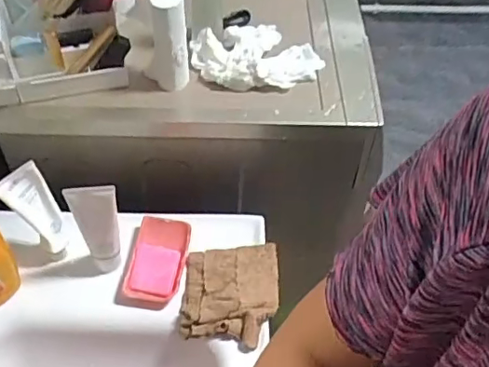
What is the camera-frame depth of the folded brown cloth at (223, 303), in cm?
71.7
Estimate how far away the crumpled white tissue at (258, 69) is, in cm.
80.8
